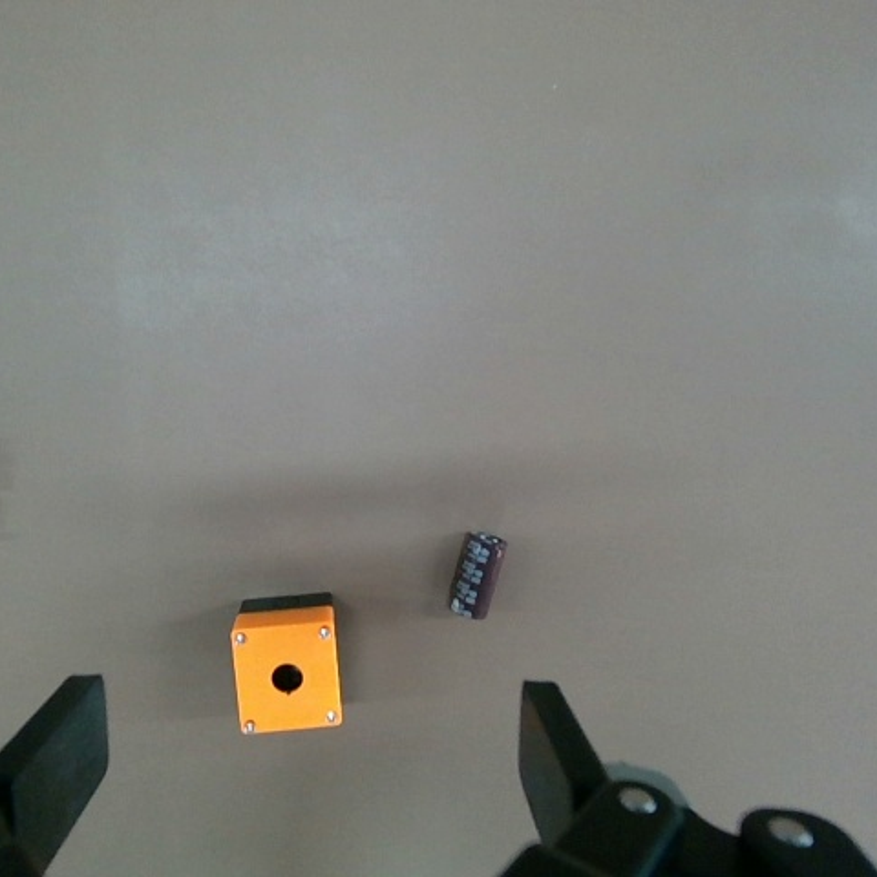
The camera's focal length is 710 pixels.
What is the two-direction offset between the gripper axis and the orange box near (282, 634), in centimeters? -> Left 4.5 cm / down 11.3 cm
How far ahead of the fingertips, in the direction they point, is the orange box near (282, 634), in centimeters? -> About 31.9 cm
